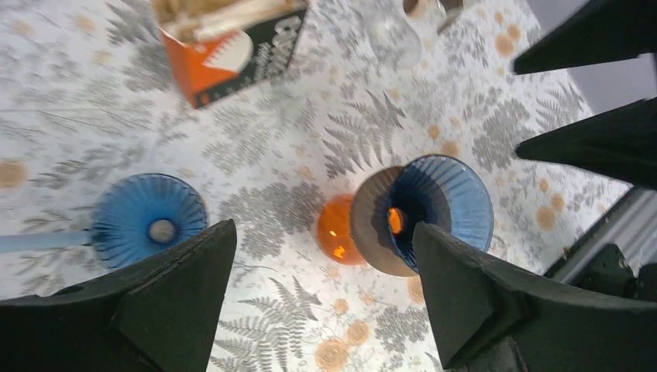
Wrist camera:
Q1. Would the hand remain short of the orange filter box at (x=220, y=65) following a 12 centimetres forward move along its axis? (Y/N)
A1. Y

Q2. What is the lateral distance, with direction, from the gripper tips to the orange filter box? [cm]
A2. left 11.0 centimetres

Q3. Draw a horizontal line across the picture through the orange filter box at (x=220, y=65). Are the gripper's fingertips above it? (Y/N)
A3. N

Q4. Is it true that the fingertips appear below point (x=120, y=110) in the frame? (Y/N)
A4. Y

